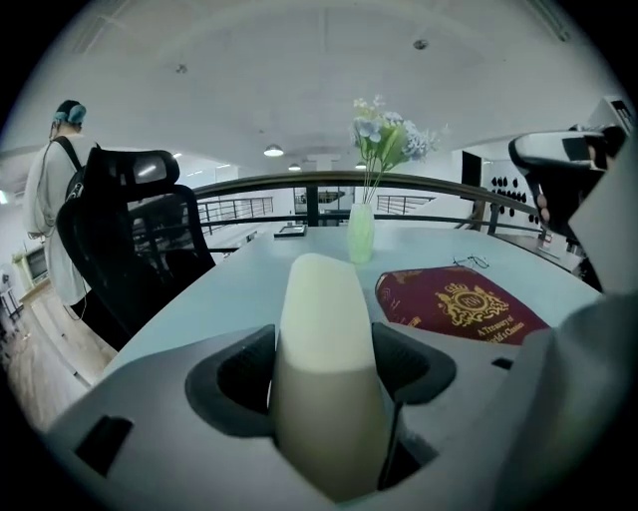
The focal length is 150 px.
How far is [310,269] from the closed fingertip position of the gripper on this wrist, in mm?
44

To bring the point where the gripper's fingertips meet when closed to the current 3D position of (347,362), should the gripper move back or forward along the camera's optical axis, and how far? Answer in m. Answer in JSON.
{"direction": "back", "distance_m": 0.043}

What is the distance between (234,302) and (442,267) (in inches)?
12.25

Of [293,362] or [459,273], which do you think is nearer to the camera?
[293,362]

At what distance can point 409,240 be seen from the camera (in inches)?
18.87

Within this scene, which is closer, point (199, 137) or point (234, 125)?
point (199, 137)

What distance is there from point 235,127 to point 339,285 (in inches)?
189.75

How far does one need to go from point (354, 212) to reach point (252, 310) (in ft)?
0.79

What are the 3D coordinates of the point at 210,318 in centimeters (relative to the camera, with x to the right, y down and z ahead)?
(-14.9, 8.9, 16.5)

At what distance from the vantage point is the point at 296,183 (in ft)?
2.33

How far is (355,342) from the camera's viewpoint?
7.8cm

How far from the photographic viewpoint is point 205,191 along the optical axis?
707 millimetres

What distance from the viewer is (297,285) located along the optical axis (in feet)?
0.36

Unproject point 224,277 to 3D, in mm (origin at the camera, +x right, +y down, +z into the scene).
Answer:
(-194, 51, 268)

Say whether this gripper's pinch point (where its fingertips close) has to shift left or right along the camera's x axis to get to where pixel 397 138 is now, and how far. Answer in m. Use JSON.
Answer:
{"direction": "right", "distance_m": 0.099}

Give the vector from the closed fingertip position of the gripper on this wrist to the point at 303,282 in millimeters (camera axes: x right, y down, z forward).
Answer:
(-22, -31, 0)

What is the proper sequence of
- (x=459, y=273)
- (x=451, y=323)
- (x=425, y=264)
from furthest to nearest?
(x=425, y=264)
(x=459, y=273)
(x=451, y=323)

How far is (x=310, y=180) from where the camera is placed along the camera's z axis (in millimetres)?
703

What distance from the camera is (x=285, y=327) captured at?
8.6 centimetres

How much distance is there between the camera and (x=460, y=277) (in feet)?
0.52

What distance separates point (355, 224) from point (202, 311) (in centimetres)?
29.6

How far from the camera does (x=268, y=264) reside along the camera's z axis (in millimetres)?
323

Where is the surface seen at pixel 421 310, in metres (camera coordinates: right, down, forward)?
(0.092, 0.055, 0.120)

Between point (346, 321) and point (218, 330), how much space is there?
0.16 metres

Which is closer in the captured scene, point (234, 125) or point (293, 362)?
point (293, 362)

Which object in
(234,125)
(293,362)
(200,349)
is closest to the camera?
(200,349)
